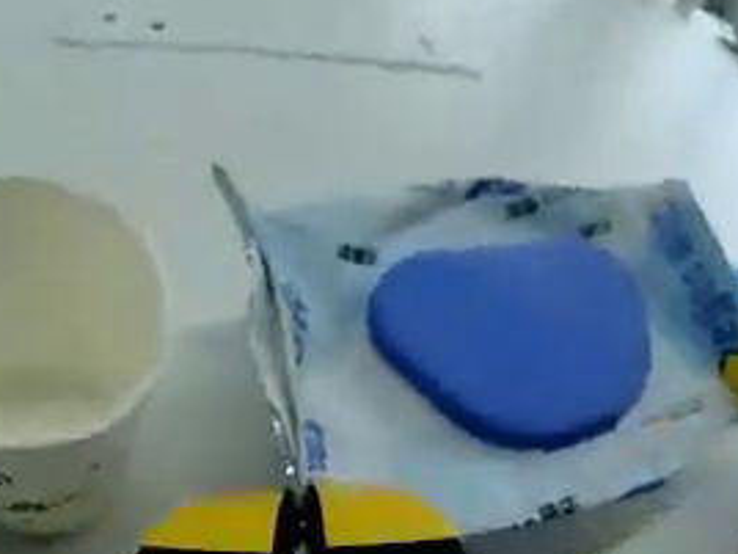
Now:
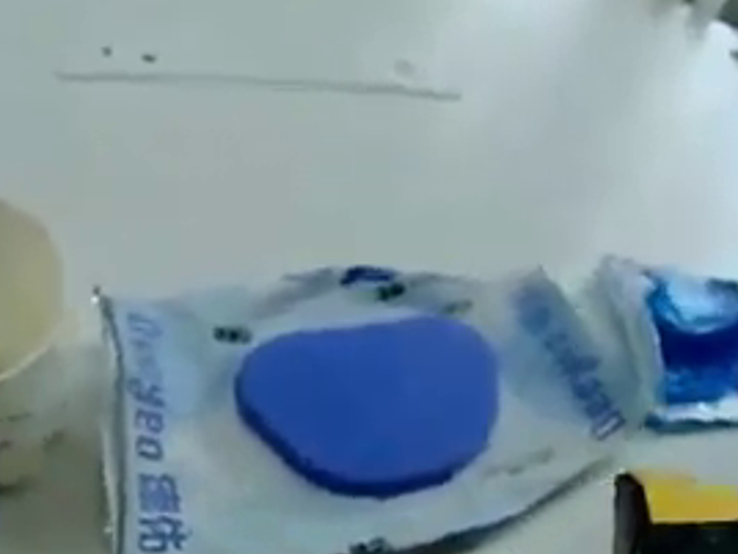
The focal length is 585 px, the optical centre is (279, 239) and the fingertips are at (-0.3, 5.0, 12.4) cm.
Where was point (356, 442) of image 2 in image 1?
[515, 382]
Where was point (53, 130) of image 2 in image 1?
[62, 102]
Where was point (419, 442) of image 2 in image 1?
[580, 383]
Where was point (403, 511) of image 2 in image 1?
[574, 465]
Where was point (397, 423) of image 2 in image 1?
[555, 359]
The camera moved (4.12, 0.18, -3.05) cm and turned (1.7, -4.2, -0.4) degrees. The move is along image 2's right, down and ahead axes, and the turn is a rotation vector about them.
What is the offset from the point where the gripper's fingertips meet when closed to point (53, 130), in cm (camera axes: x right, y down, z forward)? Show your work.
Match in image 1: (62, 102)
Lens distortion: large, but it mostly cancels out here
Without the rotation = (62, 102) rotated by (-1.7, 4.2, 0.4) degrees = (112, 122)
Parallax in x = 112 - 53 = 59 px
Pixels from centre = 112 - 279 = -167 px
Depth = (focal length * move right - pixels from centre * move ahead) / parallax = (585 * 4.12 - (-167) * (-3.05)) / 59 = (2410.2 - 509.35) / 59 = 1900.85 / 59 = 32.2 cm
Right of the camera ≈ -13.3 cm
Down from the camera ≈ -6.4 cm
From the fingertips = (right, down, depth) - fingertips = (-13.3, -6.4, 32.2) - (-0.3, 5.0, 12.4) = (-13.0, -11.4, 19.8) cm
Between the fingers? no
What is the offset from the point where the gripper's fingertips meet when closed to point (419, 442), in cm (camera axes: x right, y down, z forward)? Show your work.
Match in image 1: (580, 383)
Lens distortion: too large to triangulate
Depth by eye ≈ 20.4 cm
Right of the camera ≈ 5.2 cm
Down from the camera ≈ 7.5 cm
From the fingertips = (right, down, depth) - fingertips = (5.2, 7.5, 20.4) - (-0.3, 5.0, 12.4) = (5.5, 2.5, 8.0) cm
Between the fingers? no
